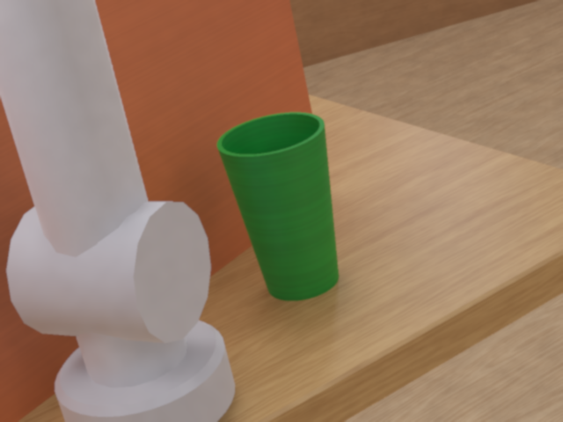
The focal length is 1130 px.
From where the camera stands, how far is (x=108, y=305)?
563mm

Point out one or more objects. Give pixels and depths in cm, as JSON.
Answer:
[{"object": "cup", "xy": [285, 200], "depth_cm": 68.2}]

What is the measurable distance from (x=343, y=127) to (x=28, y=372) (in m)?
0.412

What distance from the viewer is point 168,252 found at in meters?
0.579

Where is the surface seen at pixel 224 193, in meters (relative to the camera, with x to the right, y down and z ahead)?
(-0.039, -0.012, 0.776)

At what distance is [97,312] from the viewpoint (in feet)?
1.869

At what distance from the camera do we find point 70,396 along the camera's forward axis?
0.604 metres

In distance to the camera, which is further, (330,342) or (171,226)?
(330,342)

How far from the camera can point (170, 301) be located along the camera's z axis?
581 millimetres

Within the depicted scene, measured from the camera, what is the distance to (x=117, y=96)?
560mm

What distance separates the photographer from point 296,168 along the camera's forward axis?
0.674 m

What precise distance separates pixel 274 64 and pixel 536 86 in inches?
91.25

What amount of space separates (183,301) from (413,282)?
0.589ft

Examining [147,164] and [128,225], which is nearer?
[128,225]

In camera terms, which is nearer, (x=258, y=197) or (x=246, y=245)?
(x=258, y=197)

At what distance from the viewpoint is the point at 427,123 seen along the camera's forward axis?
2924mm

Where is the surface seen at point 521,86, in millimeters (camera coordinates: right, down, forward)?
(643, -334, 3027)

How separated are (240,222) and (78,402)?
230 millimetres
